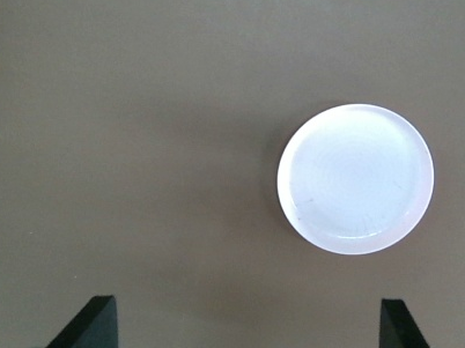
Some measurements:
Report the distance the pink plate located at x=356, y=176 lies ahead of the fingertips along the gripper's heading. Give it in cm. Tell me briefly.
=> Roughly 37.5 centimeters.
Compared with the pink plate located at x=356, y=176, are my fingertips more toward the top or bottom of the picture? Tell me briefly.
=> The fingertips are nearer the bottom of the picture than the pink plate located at x=356, y=176.
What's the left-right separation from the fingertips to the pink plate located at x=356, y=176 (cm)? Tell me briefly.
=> My estimate is 10.3 centimeters to the right.
